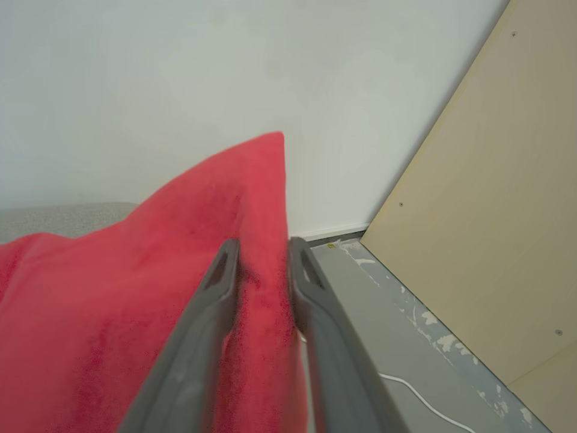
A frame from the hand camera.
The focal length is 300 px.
The camera is separated from pixel <157, 46> by 40 cm.
The camera is separated from pixel <85, 18> by 35 cm.
The camera is separated from pixel <57, 61> by 36 cm.
The camera is separated from pixel <327, 64> by 54 cm.
The camera is separated from pixel <286, 115> by 56 cm.
